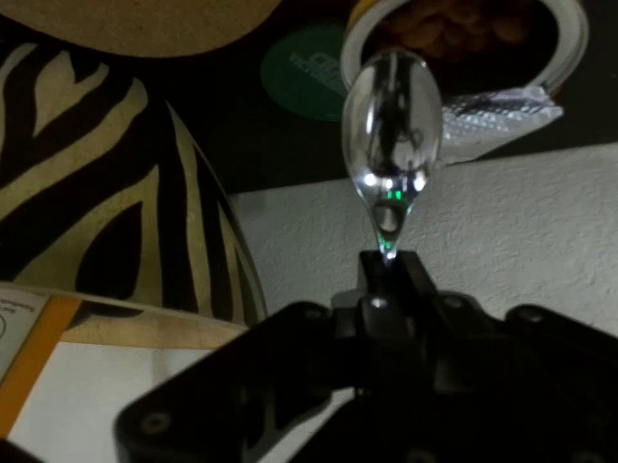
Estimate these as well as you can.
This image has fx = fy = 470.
The distance between the lens and the spot at 425,250 is 36.9 cm.
The distance between the lens and the spot at 281,220 is 43.9 cm.
The distance between the lens and the spot at 310,132 is 34.5 cm.
The distance between the lens and the spot at 59,376 is 53.5 cm.
